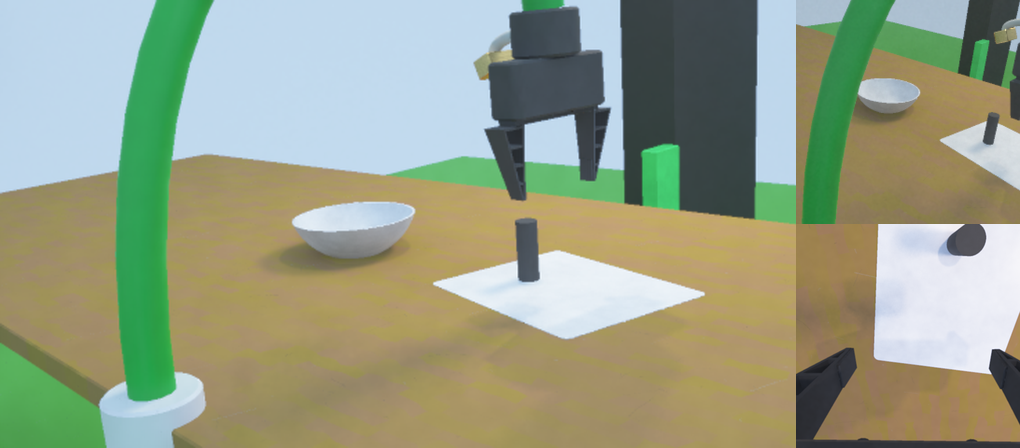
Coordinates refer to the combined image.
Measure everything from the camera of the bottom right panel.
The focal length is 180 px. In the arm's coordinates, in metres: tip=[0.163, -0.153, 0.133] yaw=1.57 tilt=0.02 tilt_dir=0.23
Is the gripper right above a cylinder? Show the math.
Cylinder: pixel (967, 240)
Going straight down, the gripper lands at: (924, 311)
Error right in the image ≈ 0.038 m
Error up in the image ≈ 0.085 m
Image right, in the arm's axes = (cos(yaw), sin(yaw)) = (cos(1.57), sin(1.57)) = (0.001, 1.000)
Image up, in the arm's axes = (-sin(yaw), cos(yaw)) = (-1.000, 0.001)
Move = error right · image right + error up · image up = 0.038 · (0.001, 1.000) + 0.085 · (-1.000, 0.001) = (-0.085, 0.038) m
Goal = tip + move = (0.163, -0.153) + (-0.085, 0.038) = (0.078, -0.115) m
Length of the move = √((-0.085)² + 0.038²) = 0.093 m
Lined up (within 0.02 m)? 0.093 ≥ 0.02, so no
